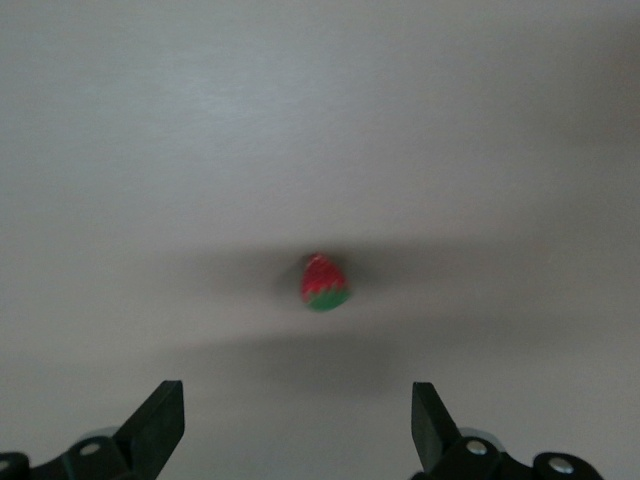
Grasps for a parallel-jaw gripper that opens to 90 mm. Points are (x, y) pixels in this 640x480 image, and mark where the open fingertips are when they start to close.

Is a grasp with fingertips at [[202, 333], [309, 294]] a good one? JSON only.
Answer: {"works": false, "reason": "finger_hits_object"}

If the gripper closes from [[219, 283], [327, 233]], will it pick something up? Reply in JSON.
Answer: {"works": false, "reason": "misses"}

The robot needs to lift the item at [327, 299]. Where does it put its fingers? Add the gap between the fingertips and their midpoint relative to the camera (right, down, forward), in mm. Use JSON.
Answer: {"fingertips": [[285, 297], [357, 269]], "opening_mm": 50, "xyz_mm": [-1, 25, 251]}

